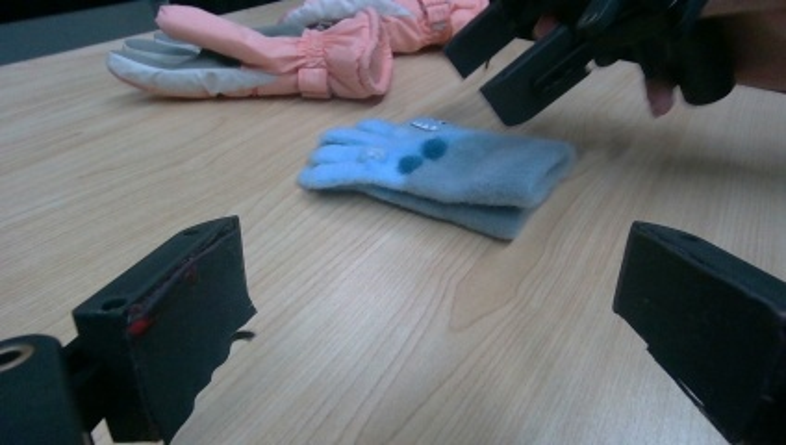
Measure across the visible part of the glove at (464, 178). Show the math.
Actual size ≈ 12.8 cm
Endpoints: (314, 152), (548, 193)
Size in the image = √((548 - 314)² + (193 - 152)²) = 238 px
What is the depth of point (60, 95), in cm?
32.0
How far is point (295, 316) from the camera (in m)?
0.160
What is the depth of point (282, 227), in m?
0.202
